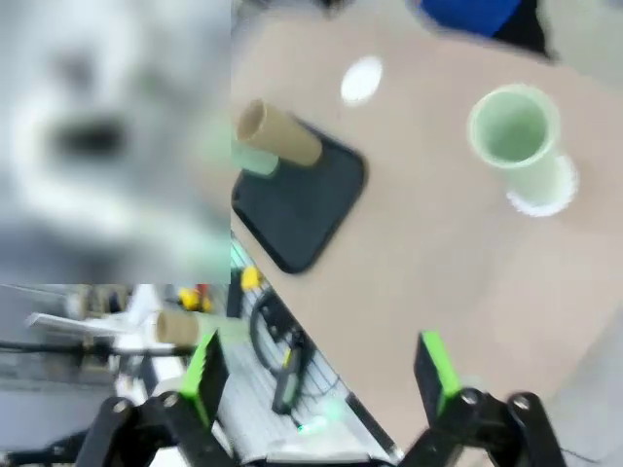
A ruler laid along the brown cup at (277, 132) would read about 17.0 centimeters.
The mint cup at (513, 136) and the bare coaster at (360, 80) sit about 37.9 centimeters from each other.
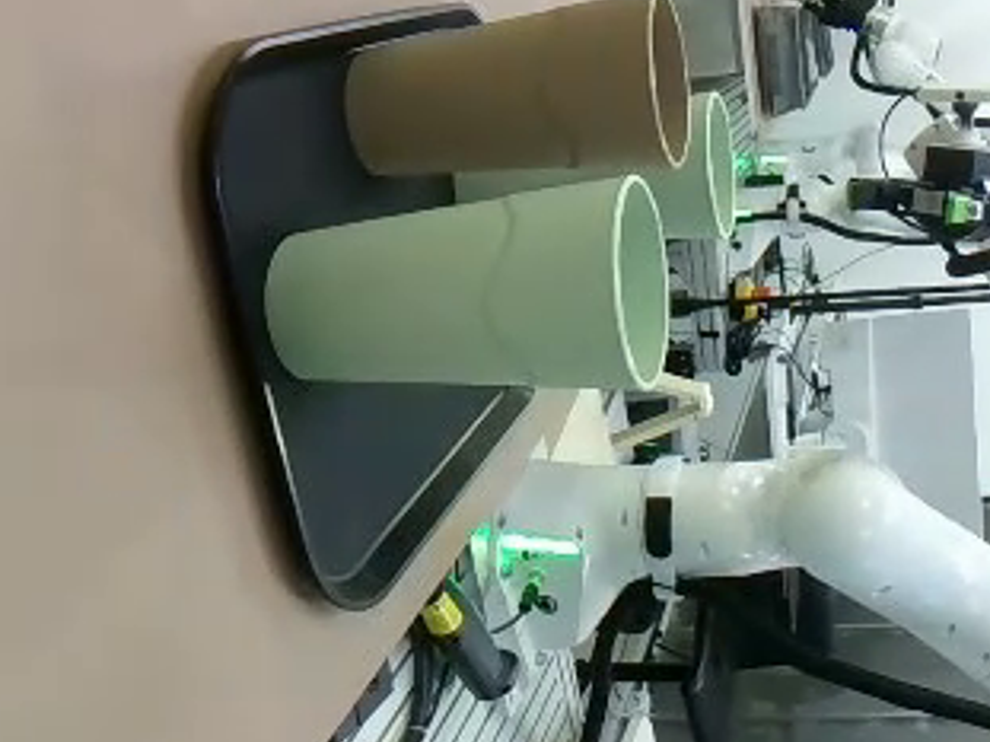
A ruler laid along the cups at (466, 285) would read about 16.6 centimeters.
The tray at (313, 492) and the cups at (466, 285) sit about 15.0 centimeters from each other.
